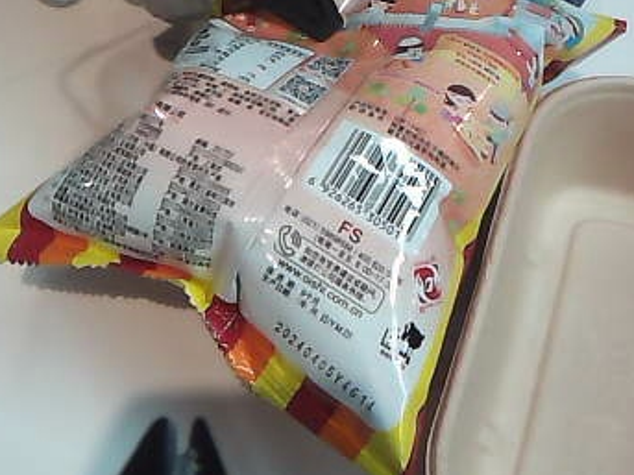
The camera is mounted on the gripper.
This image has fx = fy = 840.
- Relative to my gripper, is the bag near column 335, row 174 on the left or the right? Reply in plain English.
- Easy: right.
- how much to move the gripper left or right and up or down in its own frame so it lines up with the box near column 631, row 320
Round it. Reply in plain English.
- It's 14 centimeters to the right and 13 centimeters down in the gripper's frame.
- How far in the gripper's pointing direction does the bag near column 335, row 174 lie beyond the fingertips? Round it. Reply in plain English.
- 12 centimeters ahead.
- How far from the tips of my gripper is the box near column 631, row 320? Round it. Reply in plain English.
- Close to 24 centimeters.
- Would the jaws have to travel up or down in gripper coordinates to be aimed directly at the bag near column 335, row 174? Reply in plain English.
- The gripper should go down.
